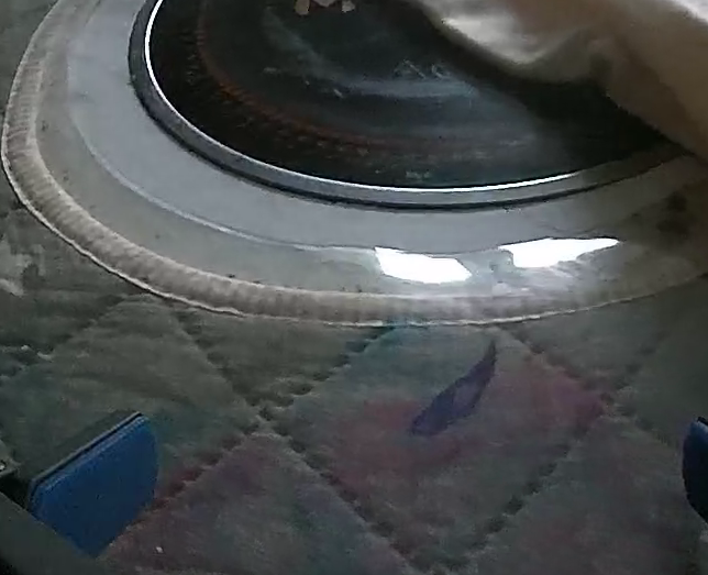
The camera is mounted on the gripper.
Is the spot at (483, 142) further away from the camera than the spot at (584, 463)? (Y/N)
Y
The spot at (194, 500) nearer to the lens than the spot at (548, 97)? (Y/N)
Y
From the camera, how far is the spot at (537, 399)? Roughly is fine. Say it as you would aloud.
seven inches
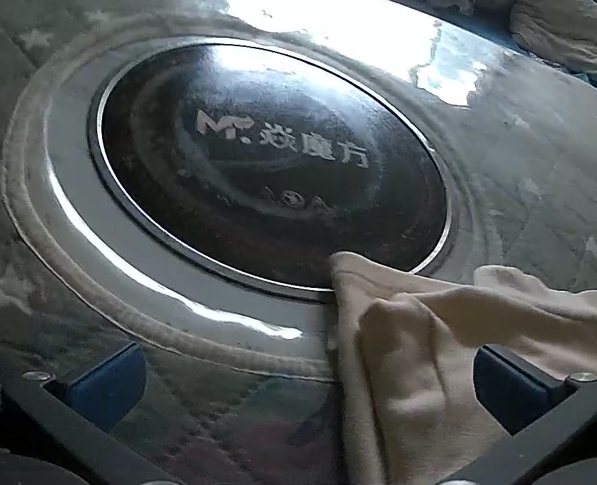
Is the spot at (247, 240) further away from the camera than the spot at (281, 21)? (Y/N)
N
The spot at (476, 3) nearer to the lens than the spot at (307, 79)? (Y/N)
N
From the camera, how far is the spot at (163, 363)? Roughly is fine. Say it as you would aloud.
seven inches
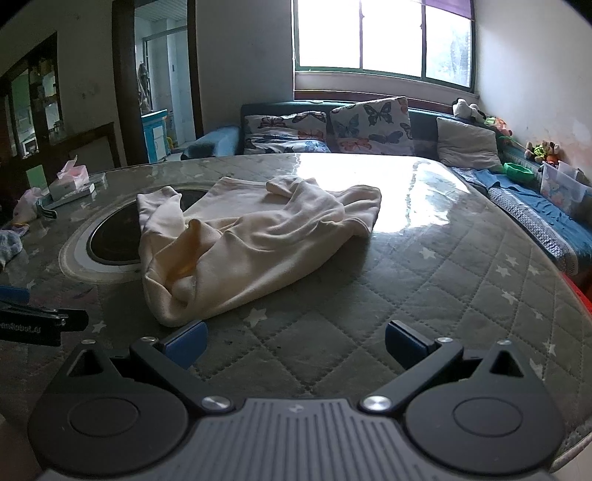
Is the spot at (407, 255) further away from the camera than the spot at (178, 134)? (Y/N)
N
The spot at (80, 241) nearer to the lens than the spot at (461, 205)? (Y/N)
Y
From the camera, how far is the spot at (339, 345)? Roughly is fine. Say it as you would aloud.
eight inches
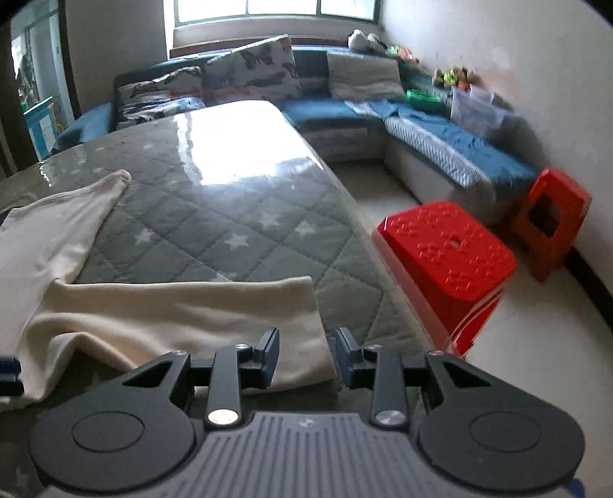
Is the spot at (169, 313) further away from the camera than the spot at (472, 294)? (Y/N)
N
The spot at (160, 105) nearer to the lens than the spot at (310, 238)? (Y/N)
N
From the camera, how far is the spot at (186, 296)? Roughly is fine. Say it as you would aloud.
eight inches
